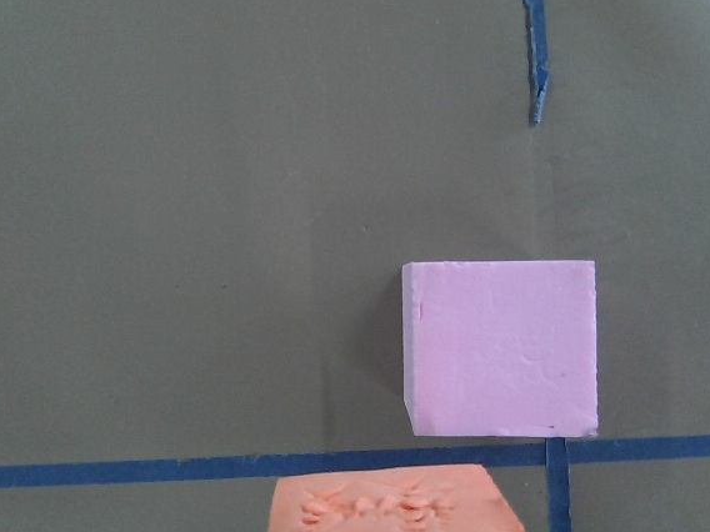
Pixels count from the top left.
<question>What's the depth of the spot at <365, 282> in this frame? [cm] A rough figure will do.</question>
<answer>about 26 centimetres</answer>
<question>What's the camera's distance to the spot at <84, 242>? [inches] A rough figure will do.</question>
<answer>about 10 inches</answer>
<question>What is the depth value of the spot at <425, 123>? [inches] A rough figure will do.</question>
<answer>about 10 inches</answer>
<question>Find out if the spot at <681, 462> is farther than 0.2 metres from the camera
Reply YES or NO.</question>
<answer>YES</answer>
